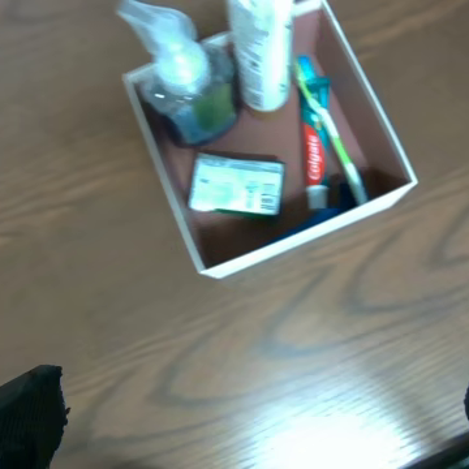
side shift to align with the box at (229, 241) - Left 3 centimeters
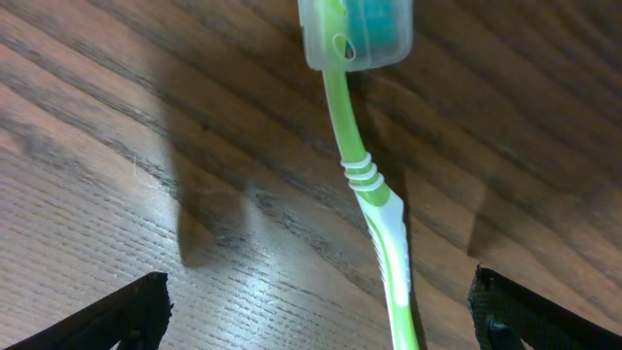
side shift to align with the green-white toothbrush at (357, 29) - Right 1 centimeter
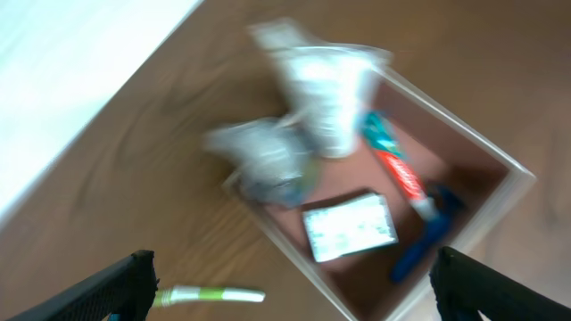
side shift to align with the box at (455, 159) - Right 18 centimeters
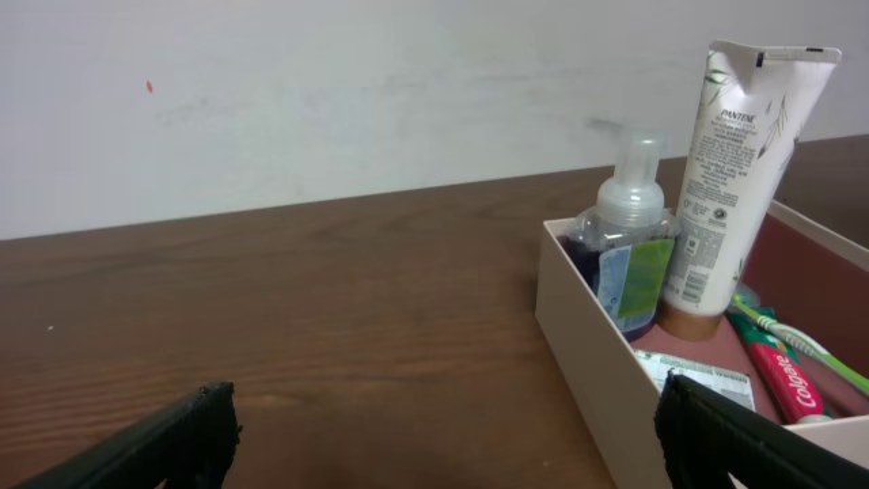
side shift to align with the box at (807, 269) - Right 27 centimeters
